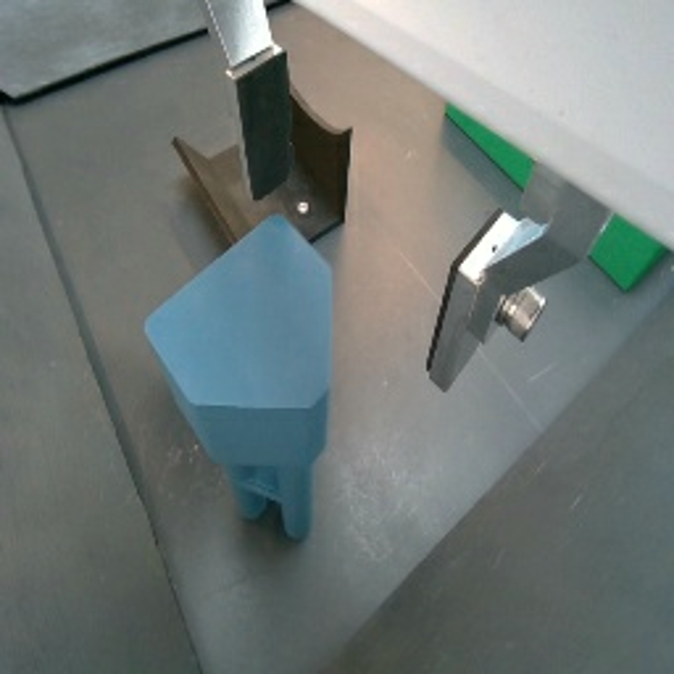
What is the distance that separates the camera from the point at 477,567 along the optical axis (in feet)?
0.744

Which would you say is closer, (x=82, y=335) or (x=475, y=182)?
(x=82, y=335)

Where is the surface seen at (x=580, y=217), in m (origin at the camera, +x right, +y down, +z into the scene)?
(0.051, -0.018, 0.083)

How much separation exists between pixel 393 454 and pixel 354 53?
38.3 cm

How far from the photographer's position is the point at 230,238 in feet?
1.034

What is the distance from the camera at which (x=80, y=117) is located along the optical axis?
42.6cm

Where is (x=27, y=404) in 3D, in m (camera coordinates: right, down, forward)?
(-0.180, 0.030, 0.243)

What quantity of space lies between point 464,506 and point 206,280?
0.208 m

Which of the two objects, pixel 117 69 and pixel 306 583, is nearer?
pixel 306 583

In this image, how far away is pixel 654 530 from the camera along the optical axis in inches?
7.73

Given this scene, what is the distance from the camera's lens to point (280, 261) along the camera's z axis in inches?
6.18

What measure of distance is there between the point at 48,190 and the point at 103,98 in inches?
4.38

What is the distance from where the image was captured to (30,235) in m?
0.329

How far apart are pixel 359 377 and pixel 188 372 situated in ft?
0.618

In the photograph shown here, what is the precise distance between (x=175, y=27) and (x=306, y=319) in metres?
0.467

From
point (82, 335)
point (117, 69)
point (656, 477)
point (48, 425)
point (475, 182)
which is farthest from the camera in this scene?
point (117, 69)

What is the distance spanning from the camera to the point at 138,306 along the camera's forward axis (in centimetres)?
32.9

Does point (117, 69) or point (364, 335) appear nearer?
point (364, 335)

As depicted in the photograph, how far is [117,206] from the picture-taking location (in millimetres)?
374

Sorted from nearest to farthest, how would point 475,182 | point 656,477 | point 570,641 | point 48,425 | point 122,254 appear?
1. point 570,641
2. point 656,477
3. point 48,425
4. point 122,254
5. point 475,182

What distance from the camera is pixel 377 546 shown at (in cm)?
26.0

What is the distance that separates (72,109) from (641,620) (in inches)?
21.66

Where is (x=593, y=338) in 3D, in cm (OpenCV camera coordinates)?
(21.7, 0.1, 33.5)
